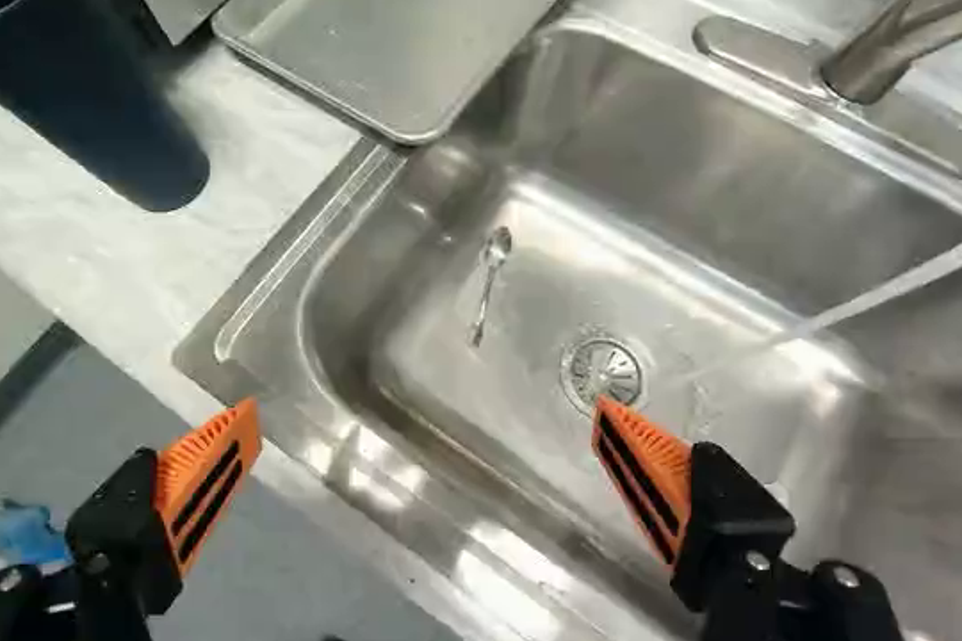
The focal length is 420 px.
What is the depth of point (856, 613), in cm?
8.8
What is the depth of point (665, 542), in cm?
12.6
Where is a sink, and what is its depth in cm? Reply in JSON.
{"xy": [355, 456], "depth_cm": 27.4}
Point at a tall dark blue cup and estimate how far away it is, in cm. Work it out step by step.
Position in the image: (59, 66)
Opposite edges: (20, 117), (111, 3)
Apparent span = √((111 - 20)² + (117 - 3)²) = 146 px
Physical span ≈ 7.9 cm
Depth = focal length · physical span / apparent span = 420 · 7.9 / 146 = 22.7 cm
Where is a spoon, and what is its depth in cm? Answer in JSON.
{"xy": [490, 282], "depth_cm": 52.2}
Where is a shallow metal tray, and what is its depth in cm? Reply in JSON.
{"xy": [398, 0], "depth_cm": 39.5}
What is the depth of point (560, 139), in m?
0.48
